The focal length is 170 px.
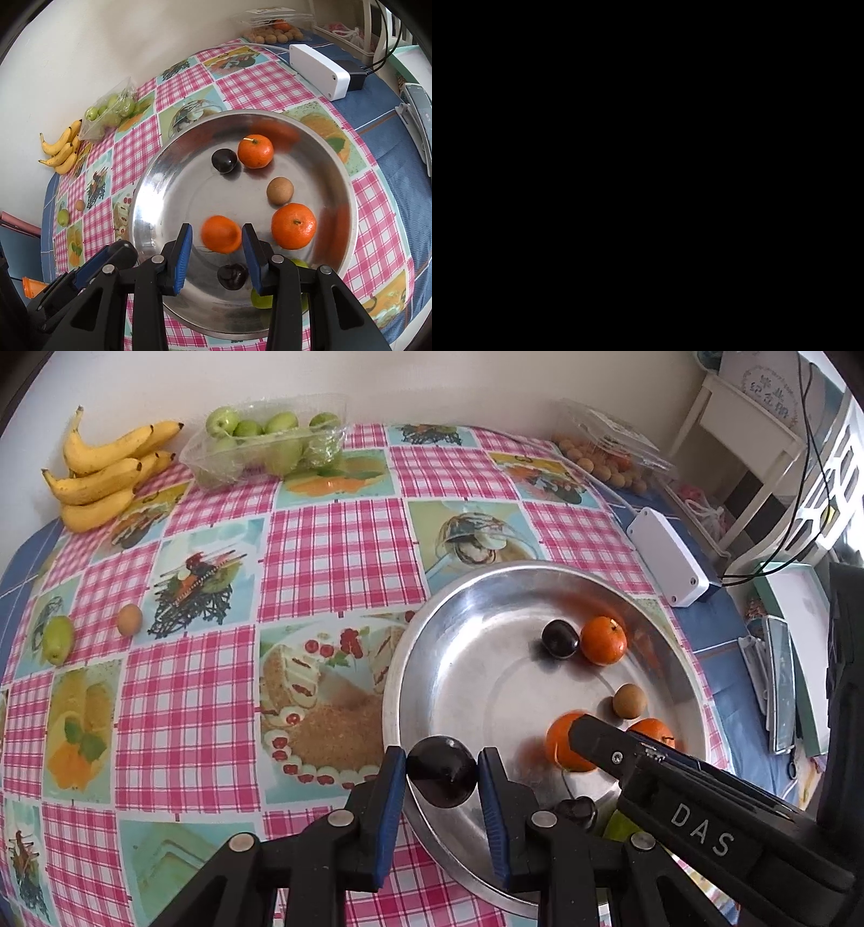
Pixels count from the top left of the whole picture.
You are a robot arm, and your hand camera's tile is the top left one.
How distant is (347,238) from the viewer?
0.09 meters

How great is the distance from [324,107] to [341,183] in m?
0.12

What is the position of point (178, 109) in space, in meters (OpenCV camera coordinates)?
(-0.062, -0.130, 0.257)

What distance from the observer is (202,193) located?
187 mm

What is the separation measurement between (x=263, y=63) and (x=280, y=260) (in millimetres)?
309

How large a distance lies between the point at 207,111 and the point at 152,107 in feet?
0.45

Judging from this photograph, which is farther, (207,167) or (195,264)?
(207,167)

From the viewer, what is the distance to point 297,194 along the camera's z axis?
0.15 m

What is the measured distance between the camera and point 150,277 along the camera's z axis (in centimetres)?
6.1

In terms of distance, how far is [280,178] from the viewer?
0.467 ft

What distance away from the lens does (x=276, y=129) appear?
157 millimetres

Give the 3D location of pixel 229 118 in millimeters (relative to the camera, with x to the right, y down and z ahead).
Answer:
(17, -75, 175)

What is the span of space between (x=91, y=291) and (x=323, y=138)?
0.768 feet

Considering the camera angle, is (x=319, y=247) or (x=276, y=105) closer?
(x=319, y=247)

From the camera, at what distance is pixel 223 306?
0.13 meters

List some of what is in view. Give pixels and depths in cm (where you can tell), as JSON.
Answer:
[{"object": "blurred mandarin", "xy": [221, 234]}, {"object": "brown round fruit", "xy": [280, 190], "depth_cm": 13.7}, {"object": "green fruit", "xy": [262, 299], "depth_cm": 10.6}]

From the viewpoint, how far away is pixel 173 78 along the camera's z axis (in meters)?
0.32

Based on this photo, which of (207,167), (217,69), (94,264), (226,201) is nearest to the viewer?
(94,264)
